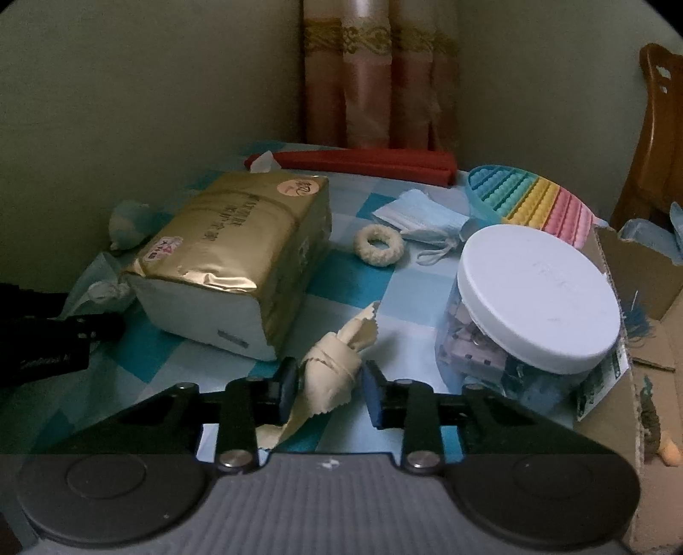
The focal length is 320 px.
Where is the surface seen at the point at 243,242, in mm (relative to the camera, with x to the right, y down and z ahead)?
(-48, -28, 167)

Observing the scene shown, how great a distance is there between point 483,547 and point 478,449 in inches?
1.17

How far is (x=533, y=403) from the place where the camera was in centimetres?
13.2

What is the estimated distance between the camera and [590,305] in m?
0.118

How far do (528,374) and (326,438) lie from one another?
10.2cm

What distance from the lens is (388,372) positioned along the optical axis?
17.7cm

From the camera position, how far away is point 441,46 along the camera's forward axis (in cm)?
49.6

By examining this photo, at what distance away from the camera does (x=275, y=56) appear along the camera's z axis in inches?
16.10

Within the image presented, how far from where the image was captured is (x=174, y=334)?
189 millimetres

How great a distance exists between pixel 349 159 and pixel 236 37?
24.7 cm

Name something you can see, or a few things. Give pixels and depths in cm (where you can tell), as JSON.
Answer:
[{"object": "red case", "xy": [363, 165], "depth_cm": 35.9}, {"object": "white lid", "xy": [538, 299], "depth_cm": 12.2}, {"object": "cardboard box", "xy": [640, 265]}, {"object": "fluffy ring", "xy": [380, 246]}, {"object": "rainbow pop toy", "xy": [534, 201], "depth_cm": 31.7}, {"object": "rolled cream cloth", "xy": [333, 363], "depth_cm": 14.7}]

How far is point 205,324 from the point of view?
0.167 m

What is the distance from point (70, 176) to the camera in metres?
0.199

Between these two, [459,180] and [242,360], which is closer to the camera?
[242,360]

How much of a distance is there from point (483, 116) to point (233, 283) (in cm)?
102.9

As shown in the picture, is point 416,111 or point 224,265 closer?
point 224,265

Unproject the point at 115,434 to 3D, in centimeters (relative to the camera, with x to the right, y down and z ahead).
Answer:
(-5.4, 3.5, 6.0)

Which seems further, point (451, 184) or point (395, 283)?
point (451, 184)
